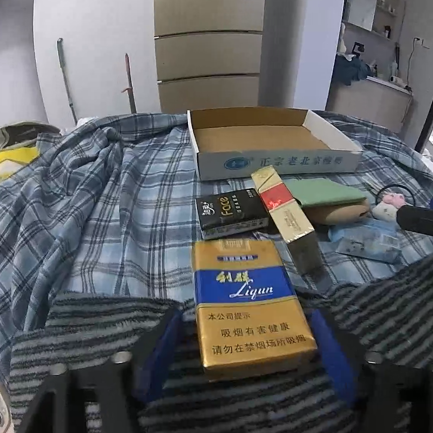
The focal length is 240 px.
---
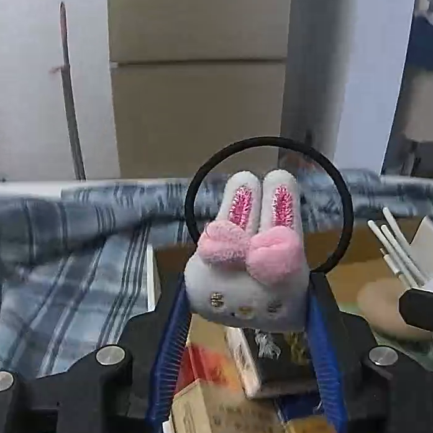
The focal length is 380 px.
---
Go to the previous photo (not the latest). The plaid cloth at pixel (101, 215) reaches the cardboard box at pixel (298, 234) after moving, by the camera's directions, 205 millimetres right, 28 millimetres down and 72 millimetres back.
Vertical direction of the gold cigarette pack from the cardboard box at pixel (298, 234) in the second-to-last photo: down
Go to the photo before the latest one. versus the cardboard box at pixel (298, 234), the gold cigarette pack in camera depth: closer
